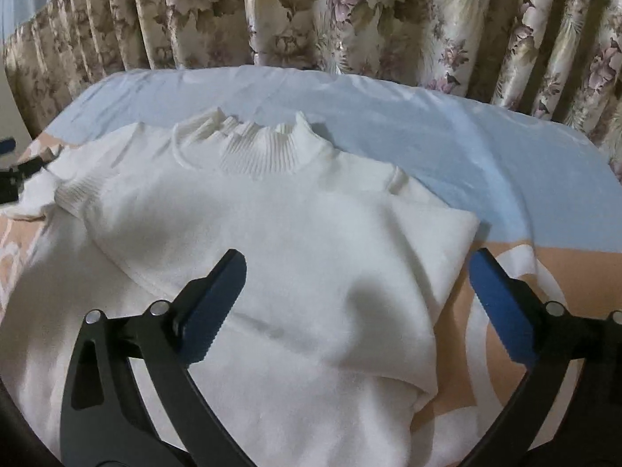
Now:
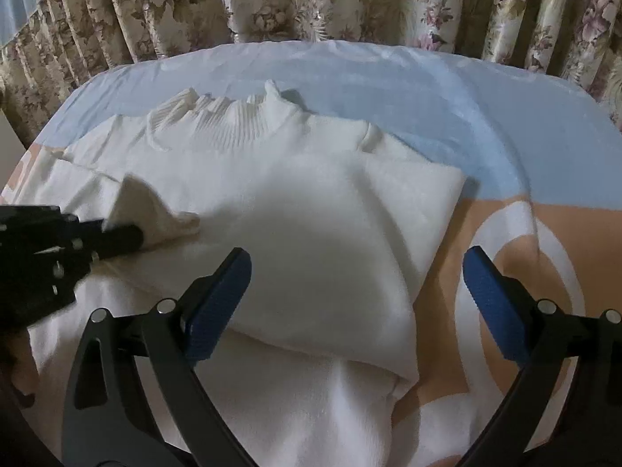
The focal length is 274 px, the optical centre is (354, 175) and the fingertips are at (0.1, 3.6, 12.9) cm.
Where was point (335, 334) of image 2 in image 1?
[368, 353]
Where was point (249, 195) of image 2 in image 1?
[280, 222]
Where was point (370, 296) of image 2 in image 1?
[398, 320]
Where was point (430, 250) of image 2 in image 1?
[448, 285]
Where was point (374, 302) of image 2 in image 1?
[402, 326]
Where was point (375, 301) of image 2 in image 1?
[403, 325]
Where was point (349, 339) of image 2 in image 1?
[378, 357]
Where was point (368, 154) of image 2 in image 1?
[395, 196]
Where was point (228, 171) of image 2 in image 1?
[259, 197]
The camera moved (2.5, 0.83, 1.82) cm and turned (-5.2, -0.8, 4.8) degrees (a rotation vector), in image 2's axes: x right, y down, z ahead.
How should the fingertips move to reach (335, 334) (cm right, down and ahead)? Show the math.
In image 1: (368, 353)
Lens distortion: too large to triangulate
Depth ~ 11.3 cm
Right of the camera ~ -0.9 cm
Down from the camera ~ 7.4 cm
Offset = (right, down, depth) - fingertips = (-0.9, 7.4, 11.3) - (0.1, 3.6, 12.9) = (-1.0, 3.8, -1.6) cm
Would the fingertips close on that exact spot? no
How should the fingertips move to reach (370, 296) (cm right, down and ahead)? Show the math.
In image 1: (398, 320)
Lens distortion: too large to triangulate
Depth ~ 12.5 cm
Right of the camera ~ 0.7 cm
Down from the camera ~ 5.9 cm
Offset = (right, down, depth) - fingertips = (0.7, 5.9, 12.5) - (0.1, 3.6, 12.9) = (0.6, 2.3, -0.4) cm
Would the fingertips close on that exact spot? no
